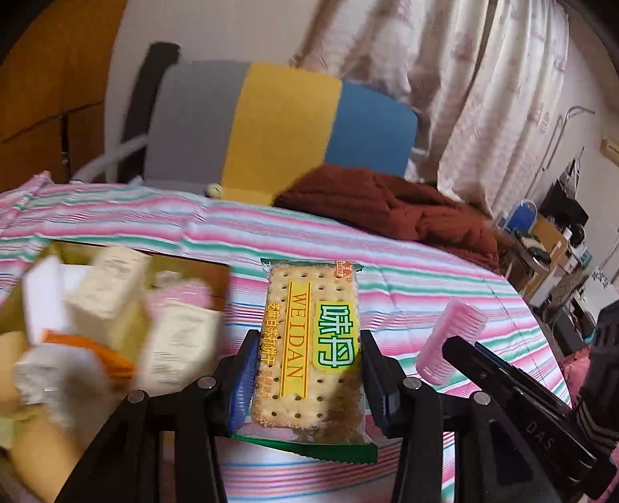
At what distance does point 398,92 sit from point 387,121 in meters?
0.201

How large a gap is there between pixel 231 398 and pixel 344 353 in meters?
0.051

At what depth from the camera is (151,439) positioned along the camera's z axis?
4.4cm

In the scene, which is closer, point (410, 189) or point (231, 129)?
point (410, 189)

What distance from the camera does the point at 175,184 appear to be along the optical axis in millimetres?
861

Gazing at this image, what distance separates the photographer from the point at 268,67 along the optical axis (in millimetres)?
764

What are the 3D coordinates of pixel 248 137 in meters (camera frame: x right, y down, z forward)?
(-0.230, -0.437, 0.846)

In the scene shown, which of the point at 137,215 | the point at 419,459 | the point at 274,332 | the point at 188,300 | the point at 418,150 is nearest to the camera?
the point at 419,459

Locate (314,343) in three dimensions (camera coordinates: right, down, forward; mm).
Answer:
(2, 39, 100)

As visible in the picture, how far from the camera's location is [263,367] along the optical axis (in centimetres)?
9.4

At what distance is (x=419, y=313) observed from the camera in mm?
353

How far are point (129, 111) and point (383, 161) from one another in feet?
3.871

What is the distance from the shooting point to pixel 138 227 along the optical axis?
12.58 inches

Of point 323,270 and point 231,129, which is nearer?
point 323,270

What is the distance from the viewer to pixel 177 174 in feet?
2.849

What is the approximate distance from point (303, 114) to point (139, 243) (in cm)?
77.9

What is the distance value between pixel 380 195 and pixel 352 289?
411 mm

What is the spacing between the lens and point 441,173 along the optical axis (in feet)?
3.447

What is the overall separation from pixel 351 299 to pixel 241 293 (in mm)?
198

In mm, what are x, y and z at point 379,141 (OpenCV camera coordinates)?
(288, -458, 921)

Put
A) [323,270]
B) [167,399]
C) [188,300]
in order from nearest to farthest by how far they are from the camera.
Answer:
[167,399] → [323,270] → [188,300]

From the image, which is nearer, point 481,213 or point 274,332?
point 274,332

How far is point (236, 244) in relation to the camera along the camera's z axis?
35.2 cm
